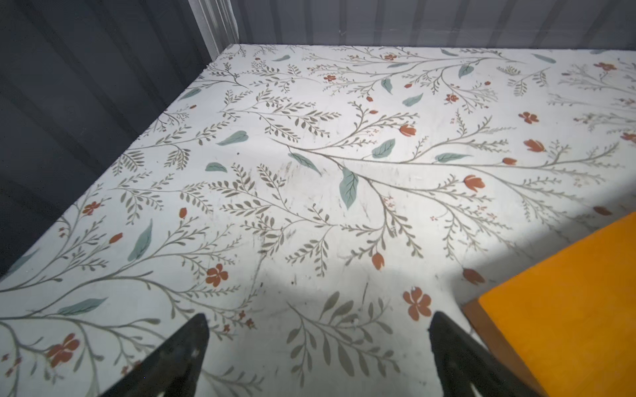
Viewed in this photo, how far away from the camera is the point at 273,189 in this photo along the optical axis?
186mm

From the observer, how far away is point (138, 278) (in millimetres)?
150

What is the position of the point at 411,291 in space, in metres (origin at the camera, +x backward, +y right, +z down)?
(-0.133, 0.056, 0.052)

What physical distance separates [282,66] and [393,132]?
0.19 m

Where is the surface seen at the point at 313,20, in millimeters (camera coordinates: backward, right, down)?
(-362, -7, -270)

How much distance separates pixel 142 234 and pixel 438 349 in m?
0.20

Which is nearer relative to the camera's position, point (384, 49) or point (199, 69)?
point (384, 49)

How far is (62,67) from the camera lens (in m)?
0.21

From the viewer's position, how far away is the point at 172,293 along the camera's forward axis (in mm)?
142

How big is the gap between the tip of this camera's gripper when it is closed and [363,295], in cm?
4.7

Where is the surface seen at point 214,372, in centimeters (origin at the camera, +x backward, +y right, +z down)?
(-11.8, -5.5, 8.6)

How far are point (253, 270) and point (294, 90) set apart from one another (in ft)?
0.68

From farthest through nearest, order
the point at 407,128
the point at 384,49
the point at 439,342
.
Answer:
the point at 384,49
the point at 407,128
the point at 439,342

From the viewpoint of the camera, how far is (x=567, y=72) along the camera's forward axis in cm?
25.1

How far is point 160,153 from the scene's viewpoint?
0.725 feet

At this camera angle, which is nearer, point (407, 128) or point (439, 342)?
point (439, 342)

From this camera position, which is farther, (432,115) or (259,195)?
(432,115)

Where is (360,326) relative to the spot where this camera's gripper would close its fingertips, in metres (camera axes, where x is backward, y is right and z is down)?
(-0.030, 0.024, 0.017)

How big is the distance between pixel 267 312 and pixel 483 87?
300 millimetres

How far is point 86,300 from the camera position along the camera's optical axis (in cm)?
14.4

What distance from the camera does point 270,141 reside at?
220mm

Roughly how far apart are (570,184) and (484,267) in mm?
105

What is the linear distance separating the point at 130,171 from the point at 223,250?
0.442 ft

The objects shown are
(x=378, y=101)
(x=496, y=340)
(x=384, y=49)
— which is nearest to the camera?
(x=496, y=340)

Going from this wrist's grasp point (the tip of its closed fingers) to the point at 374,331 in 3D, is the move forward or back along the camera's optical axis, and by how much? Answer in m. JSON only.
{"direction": "forward", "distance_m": 0.028}

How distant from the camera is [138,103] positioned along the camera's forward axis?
28.6cm

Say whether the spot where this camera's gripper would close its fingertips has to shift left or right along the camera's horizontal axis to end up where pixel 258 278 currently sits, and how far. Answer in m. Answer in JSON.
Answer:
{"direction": "left", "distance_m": 0.039}
